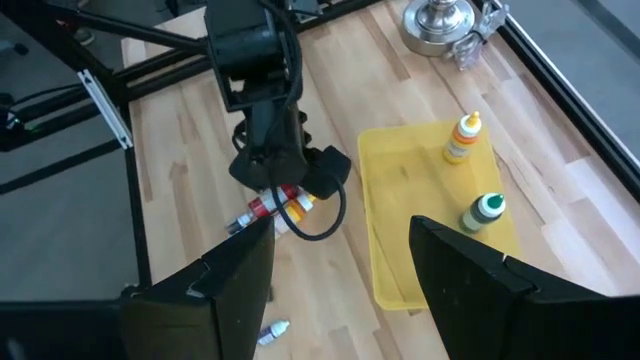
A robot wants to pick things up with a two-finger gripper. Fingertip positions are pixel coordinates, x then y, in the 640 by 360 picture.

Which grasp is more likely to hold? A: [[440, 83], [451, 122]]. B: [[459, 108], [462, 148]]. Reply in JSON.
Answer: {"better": "B", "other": "misses"}

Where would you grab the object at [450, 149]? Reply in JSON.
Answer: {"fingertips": [[453, 124], [483, 131]]}

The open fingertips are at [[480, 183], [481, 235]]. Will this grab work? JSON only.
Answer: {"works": true}

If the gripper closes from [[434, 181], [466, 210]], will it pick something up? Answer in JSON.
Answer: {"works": false, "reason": "misses"}

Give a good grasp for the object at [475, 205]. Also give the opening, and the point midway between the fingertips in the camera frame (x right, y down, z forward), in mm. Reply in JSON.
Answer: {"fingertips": [[470, 193], [503, 225]], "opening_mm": 55, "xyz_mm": [215, 41, 411]}

